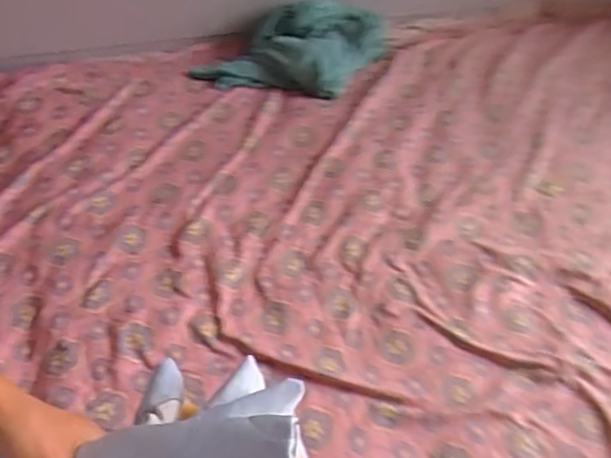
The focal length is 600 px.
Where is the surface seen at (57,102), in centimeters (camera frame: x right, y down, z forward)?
(-44.4, -22.7, 103.2)

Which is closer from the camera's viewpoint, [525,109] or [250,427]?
[250,427]

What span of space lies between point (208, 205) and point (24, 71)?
1.657 ft

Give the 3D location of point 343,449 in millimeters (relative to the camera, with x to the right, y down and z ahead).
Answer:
(46, 276, 748)

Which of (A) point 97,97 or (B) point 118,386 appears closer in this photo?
(B) point 118,386

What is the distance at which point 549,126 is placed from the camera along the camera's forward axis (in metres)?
1.12

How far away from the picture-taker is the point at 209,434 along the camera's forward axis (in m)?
0.39

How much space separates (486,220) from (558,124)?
0.27 meters

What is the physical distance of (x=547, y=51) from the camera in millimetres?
1212

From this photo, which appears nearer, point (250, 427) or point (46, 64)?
point (250, 427)

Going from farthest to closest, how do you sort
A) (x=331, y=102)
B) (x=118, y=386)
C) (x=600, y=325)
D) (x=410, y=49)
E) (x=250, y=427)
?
(x=410, y=49)
(x=331, y=102)
(x=600, y=325)
(x=118, y=386)
(x=250, y=427)

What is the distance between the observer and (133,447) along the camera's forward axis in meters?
0.39

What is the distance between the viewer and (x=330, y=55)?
1134 millimetres

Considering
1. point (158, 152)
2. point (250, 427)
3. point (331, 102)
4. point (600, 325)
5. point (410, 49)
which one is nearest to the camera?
point (250, 427)

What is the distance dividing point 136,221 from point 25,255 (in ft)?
0.57

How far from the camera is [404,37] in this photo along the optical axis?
1250 millimetres

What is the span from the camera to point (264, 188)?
979 mm

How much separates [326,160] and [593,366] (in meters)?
0.50

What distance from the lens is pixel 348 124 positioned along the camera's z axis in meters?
1.07

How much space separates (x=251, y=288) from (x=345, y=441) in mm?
252

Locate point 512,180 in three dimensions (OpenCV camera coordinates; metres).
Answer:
(0.348, -0.083, 1.051)

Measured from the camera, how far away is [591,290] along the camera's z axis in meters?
0.94

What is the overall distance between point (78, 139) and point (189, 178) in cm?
21.4
